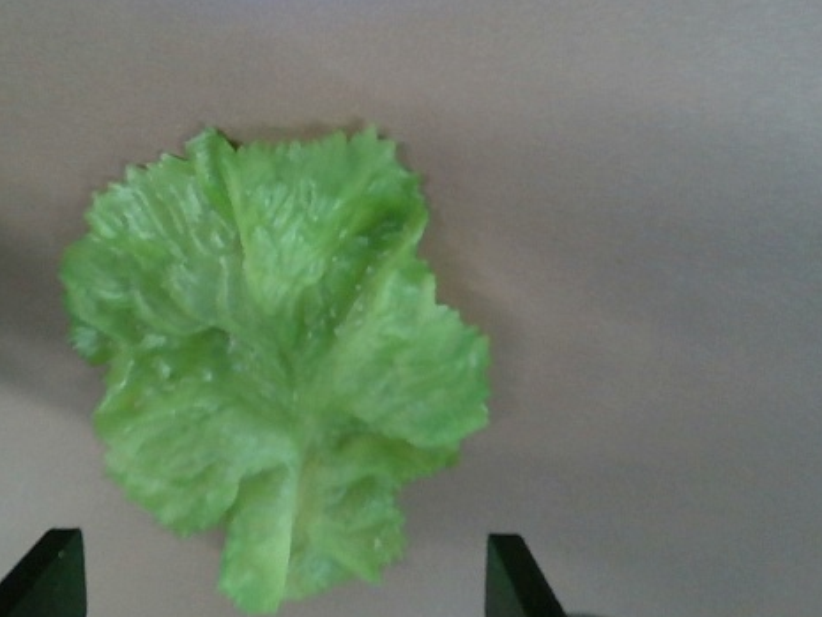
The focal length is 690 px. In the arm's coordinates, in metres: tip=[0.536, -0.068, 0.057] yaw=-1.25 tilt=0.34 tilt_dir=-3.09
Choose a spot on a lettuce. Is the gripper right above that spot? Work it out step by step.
Lettuce: at (290, 377)
Spot straight below the gripper: (308, 456)
Offset right in the picture ≈ -0.004 m
Offset up in the picture ≈ 0.026 m
Picture right, in the arm's axes = (cos(yaw), sin(yaw)) = (cos(-1.25), sin(-1.25)) = (0.315, -0.949)
Picture up, in the arm's axes = (-sin(yaw), cos(yaw)) = (0.949, 0.315)
Move = offset right × picture right + offset up × picture up = -0.004 × (0.315, -0.949) + 0.026 × (0.949, 0.315) = (0.023, 0.012) m
Target = tip + move = (0.536, -0.068) + (0.023, 0.012) = (0.559, -0.056) m
Length of the move = √(0.023² + 0.012²) = 0.026 m
Lined up (within 0.02 m)? 0.026 ≥ 0.02, so no
